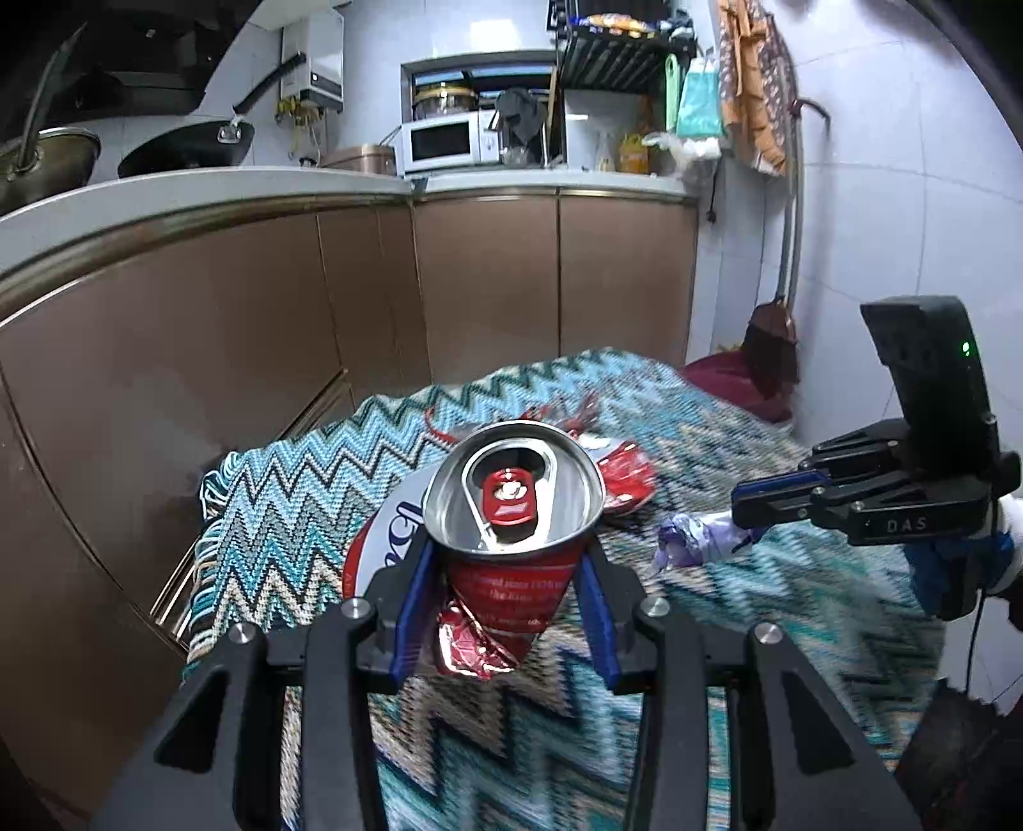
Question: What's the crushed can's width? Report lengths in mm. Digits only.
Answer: 45

